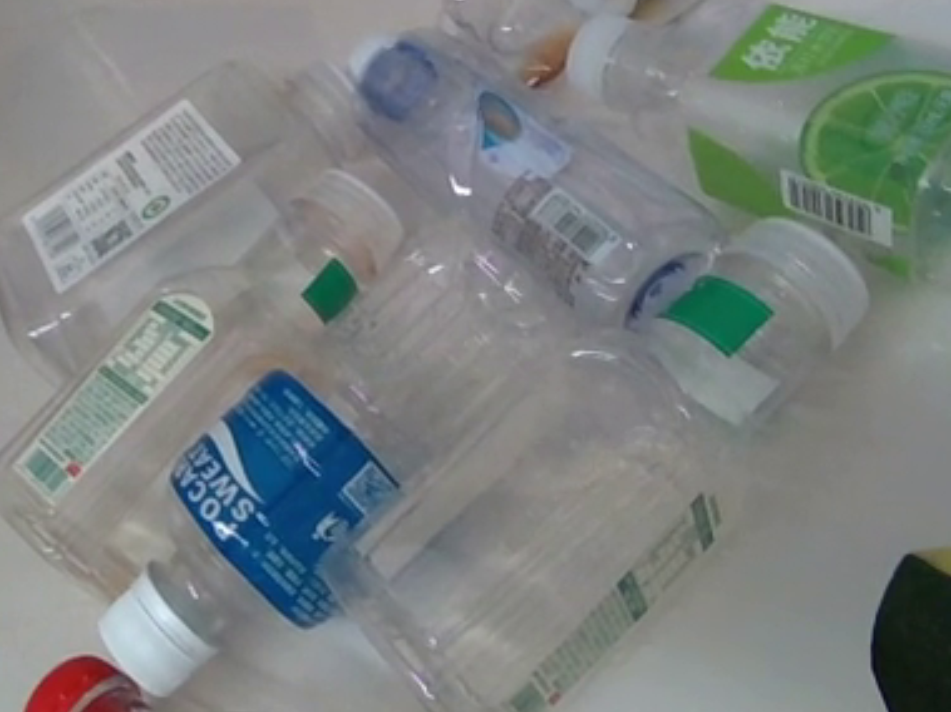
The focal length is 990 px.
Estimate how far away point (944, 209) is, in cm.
26.0
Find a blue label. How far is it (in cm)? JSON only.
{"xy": [279, 480], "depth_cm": 26.5}
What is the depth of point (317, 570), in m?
0.253
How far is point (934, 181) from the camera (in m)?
0.259
